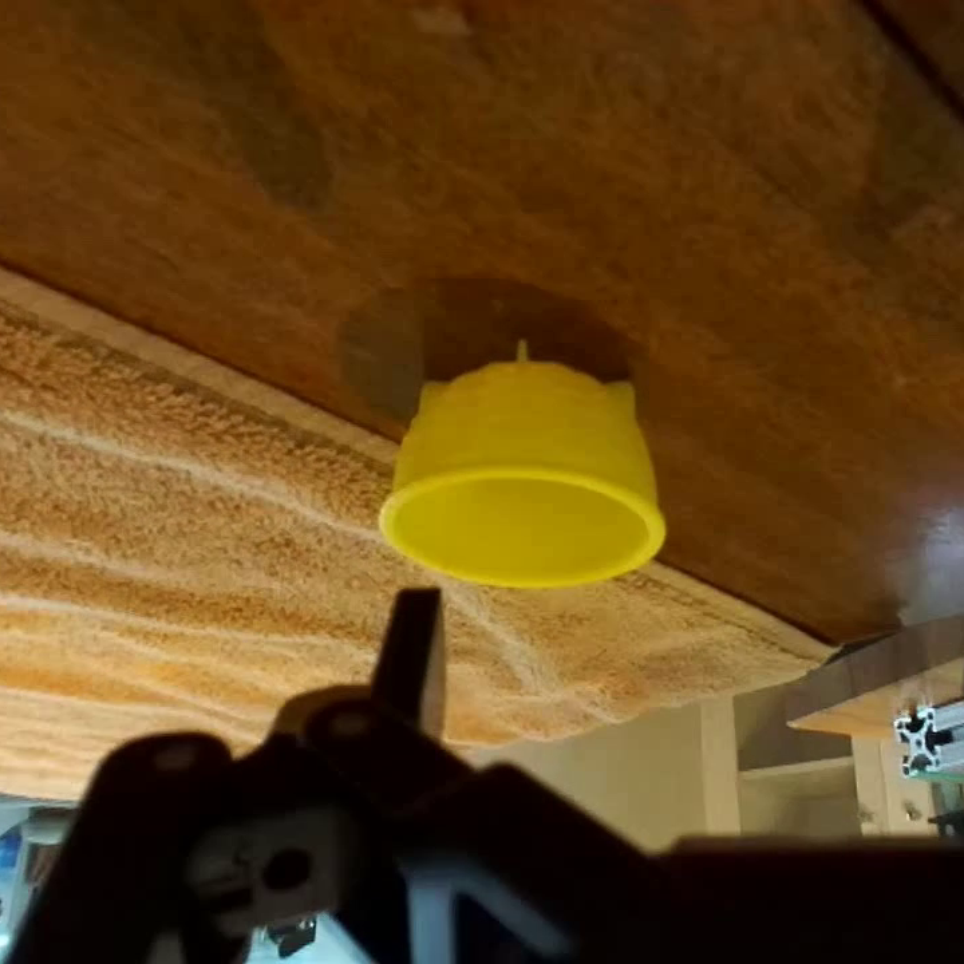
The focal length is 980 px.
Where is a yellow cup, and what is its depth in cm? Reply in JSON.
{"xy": [524, 500], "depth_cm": 22.2}
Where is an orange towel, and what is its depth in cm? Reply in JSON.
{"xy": [23, 550], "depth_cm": 29.8}
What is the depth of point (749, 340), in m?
0.20
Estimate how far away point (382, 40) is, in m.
0.14
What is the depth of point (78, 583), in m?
0.32
